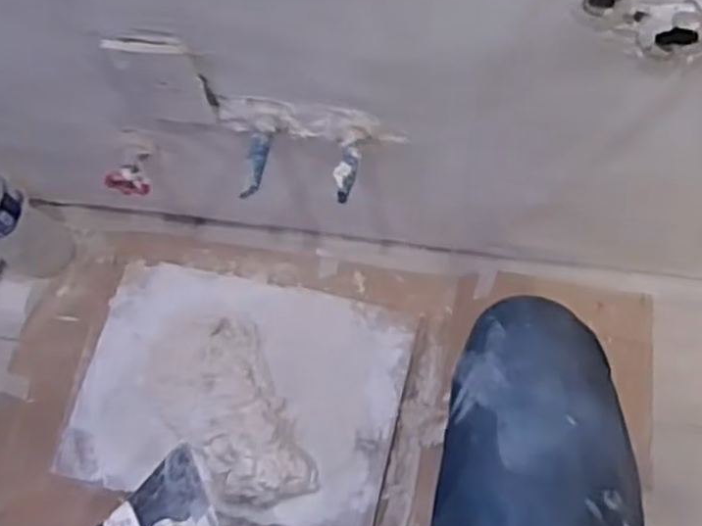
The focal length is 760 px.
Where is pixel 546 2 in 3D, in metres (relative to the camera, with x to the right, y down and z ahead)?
(0.142, -0.190, 0.543)

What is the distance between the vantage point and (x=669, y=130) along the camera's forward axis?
2.215 ft

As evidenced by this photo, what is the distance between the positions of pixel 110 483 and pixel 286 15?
0.636 meters

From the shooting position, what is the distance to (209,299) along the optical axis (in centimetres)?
102.5

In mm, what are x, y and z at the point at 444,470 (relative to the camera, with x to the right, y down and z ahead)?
(91, 201, 737)

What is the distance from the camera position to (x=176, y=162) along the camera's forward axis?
0.914 metres

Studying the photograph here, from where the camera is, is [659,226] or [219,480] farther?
[219,480]

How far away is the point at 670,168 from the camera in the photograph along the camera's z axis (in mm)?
710

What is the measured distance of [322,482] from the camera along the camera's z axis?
3.043ft

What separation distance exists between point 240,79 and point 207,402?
1.388 feet

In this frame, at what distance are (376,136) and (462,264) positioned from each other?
31.7 centimetres

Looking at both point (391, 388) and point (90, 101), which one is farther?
point (391, 388)

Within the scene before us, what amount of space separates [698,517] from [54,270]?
2.869ft

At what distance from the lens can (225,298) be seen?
1.020 m

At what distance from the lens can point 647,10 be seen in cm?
53.4

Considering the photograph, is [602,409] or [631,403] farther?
[631,403]

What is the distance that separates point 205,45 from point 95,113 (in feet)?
0.862

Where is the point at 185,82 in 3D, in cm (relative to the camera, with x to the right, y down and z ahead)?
(-15.3, -16.9, 72.9)

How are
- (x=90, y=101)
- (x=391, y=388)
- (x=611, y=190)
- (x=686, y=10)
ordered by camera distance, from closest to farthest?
(x=686, y=10) < (x=611, y=190) < (x=90, y=101) < (x=391, y=388)

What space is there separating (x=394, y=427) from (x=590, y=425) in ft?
1.052

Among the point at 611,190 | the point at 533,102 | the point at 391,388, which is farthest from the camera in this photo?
the point at 391,388

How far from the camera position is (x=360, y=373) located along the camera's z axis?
0.971 m

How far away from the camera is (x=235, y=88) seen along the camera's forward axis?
734 mm
